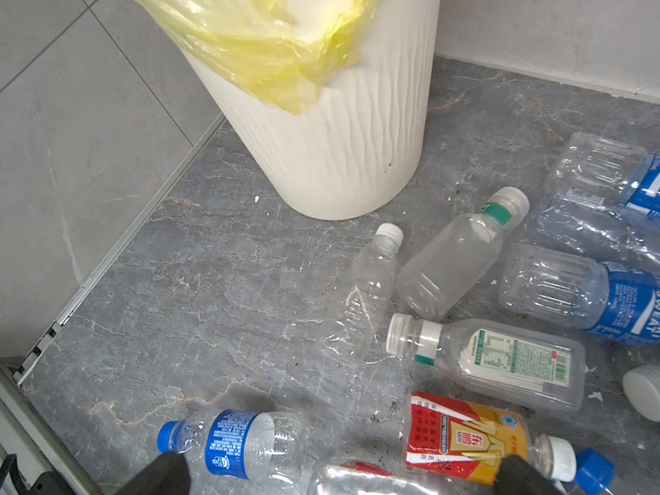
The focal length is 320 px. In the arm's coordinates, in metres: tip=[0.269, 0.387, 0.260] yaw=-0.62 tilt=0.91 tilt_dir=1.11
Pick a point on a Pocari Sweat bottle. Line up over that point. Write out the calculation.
Pocari Sweat bottle: at (616, 301)
Spot straight below the gripper: (388, 447)
Gap right in the image ≈ 0.203 m
Gap up in the image ≈ 0.104 m
Image right, in the arm's axes = (cos(yaw), sin(yaw)) = (cos(-0.62), sin(-0.62)) = (0.814, -0.581)
Image up, in the arm's axes = (-sin(yaw), cos(yaw)) = (0.581, 0.814)
Move = gap right * image right + gap up * image up = 0.203 * (0.814, -0.581) + 0.104 * (0.581, 0.814) = (0.226, -0.033) m
Goal = tip + move = (0.269, 0.387) + (0.226, -0.033) = (0.495, 0.354) m
Distance to move = sqrt(0.226^2 + (-0.033)^2) = 0.228 m
Already lined up (within 0.02 m)? 0.228 >= 0.02, so no
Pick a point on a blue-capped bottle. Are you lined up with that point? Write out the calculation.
Blue-capped bottle: at (248, 446)
Spot straight below the gripper: (388, 447)
Gap right in the image ≈ -0.121 m
Gap up in the image ≈ 0.003 m
Image right, in the arm's axes = (cos(yaw), sin(yaw)) = (cos(-0.62), sin(-0.62)) = (0.814, -0.581)
Image up, in the arm's axes = (-sin(yaw), cos(yaw)) = (0.581, 0.814)
Move = gap right * image right + gap up * image up = -0.121 * (0.814, -0.581) + 0.003 * (0.581, 0.814) = (-0.097, 0.073) m
Goal = tip + move = (0.269, 0.387) + (-0.097, 0.073) = (0.172, 0.460) m
Distance to move = sqrt((-0.097)^2 + 0.073^2) = 0.121 m
Lined up (within 0.02 m)? 0.121 >= 0.02, so no
